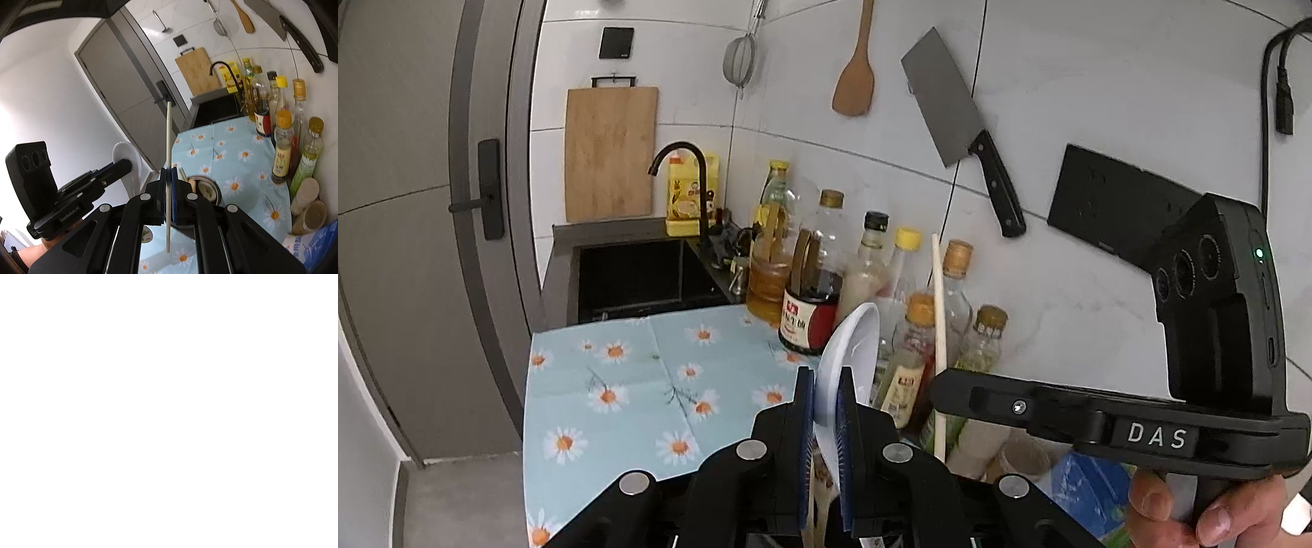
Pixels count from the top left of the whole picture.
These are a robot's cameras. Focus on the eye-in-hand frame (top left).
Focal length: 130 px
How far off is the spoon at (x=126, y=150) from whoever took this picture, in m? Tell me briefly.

The z-distance from the camera to the spoon at (x=126, y=150) is 0.14 m.

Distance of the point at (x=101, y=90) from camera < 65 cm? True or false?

False

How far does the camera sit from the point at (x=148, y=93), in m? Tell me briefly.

The camera sees the point at (x=148, y=93) at a depth of 1.23 m.

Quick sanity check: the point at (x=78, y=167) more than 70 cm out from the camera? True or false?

True

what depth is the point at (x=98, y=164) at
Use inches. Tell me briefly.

Looking through the camera, the point at (x=98, y=164) is about 52 in away.

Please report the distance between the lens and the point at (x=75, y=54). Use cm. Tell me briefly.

The camera is separated from the point at (x=75, y=54) by 107 cm.

